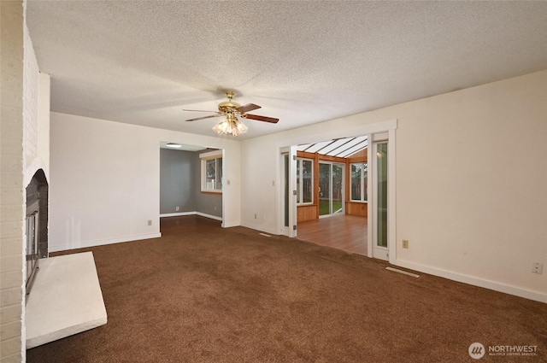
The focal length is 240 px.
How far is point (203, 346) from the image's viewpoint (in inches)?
72.4

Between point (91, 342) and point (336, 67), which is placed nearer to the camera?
point (91, 342)

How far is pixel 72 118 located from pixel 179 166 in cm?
448

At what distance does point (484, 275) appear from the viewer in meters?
2.91

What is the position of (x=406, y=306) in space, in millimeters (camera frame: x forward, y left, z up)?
(2430, -1347, -1264)

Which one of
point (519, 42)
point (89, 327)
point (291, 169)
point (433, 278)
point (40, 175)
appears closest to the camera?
point (89, 327)

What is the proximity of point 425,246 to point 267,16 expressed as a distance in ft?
11.4

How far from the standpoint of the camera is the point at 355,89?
10.1ft

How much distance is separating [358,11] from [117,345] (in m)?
3.05

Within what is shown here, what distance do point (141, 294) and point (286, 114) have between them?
11.0 feet

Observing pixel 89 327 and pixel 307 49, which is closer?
pixel 89 327

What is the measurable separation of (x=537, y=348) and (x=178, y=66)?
3.95 m

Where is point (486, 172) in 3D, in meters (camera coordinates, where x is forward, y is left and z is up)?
(2.90, -2.58, 0.11)

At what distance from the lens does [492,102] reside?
9.37ft

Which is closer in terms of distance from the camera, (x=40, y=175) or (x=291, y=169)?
(x=40, y=175)

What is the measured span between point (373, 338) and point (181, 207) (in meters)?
8.19

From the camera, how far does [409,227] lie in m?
3.54

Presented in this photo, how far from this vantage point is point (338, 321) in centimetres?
216

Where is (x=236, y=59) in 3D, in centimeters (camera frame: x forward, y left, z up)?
(235, 36, 120)

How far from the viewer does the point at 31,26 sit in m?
1.87

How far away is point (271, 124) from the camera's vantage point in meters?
4.89

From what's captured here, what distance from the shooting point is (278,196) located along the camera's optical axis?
5668 millimetres

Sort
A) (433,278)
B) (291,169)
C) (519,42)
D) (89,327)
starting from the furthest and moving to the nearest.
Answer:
(291,169), (433,278), (519,42), (89,327)
